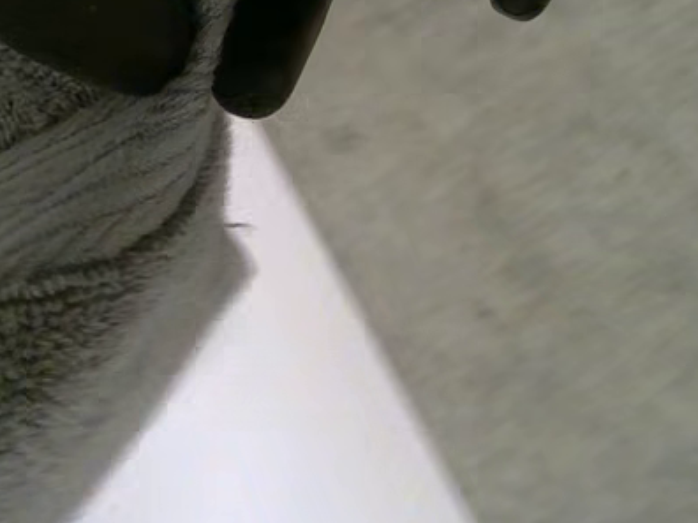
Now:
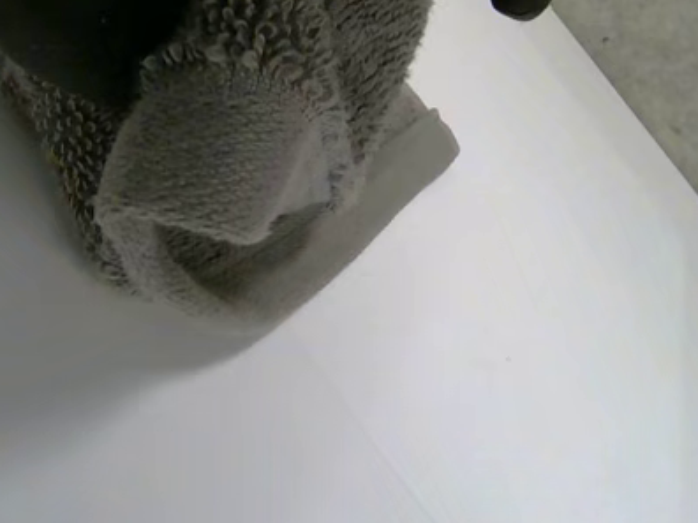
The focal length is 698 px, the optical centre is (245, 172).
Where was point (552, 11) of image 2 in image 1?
[352, 304]
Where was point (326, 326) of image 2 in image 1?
out of view
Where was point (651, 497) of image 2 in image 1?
out of view
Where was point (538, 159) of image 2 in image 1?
[214, 513]
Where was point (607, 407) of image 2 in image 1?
out of view
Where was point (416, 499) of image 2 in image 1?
out of view
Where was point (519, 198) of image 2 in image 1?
out of view
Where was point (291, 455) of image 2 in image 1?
out of view
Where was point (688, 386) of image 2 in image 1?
out of view
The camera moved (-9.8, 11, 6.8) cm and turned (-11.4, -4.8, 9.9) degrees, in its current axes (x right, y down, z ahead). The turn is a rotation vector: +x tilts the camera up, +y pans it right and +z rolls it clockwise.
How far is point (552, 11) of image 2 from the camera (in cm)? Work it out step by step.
In image 1: (352, 304)
Lens distortion: small
Without the rotation = (352, 304) rotated by (11.4, 4.8, -9.9) degrees = (420, 140)
Parallax in x = 420 - 552 = -132 px
Pixels from centre = 420 - 245 = 175 px
Depth = (focal length × move right - pixels from centre × move ahead) / parallax = (698 × (-9.8) - 175 × 6.8) / (-132) = (-6840.4 - 1190) / (-132) = -8030.4 / (-132) = 60.8 cm
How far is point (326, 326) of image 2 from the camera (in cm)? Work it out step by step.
In image 1: out of view, so can't triangulate
Depth by eye ≈ 16.0 cm
